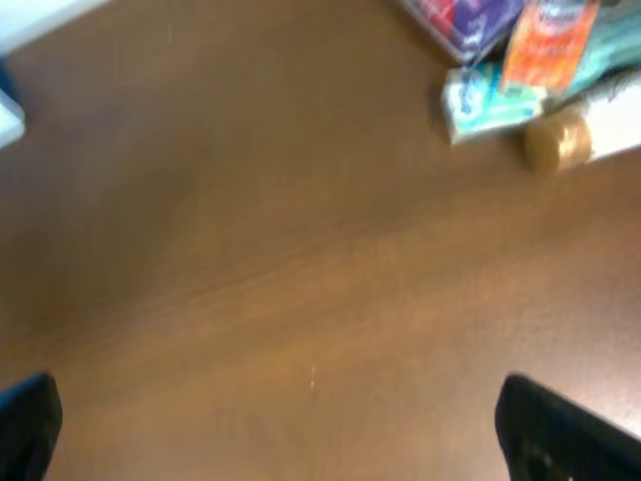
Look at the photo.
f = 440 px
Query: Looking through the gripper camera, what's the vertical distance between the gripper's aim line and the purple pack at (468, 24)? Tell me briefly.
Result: Approximately 3.4 in up.
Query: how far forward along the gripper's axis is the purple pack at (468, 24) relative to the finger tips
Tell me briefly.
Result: 13.8 in along the approach axis.
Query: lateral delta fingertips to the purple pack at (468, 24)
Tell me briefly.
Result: 6.6 in to the right, roughly.
